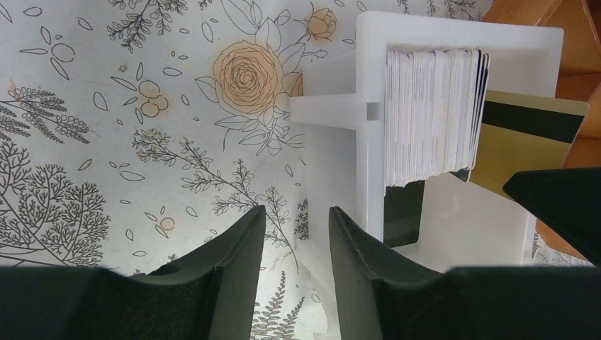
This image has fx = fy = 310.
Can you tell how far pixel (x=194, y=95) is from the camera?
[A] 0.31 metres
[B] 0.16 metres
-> B
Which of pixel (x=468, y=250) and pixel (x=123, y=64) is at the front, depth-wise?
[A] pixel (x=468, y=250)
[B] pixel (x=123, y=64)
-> B
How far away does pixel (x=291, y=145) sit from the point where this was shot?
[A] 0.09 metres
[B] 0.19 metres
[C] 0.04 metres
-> B
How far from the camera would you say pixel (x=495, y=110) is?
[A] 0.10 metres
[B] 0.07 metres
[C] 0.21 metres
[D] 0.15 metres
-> D
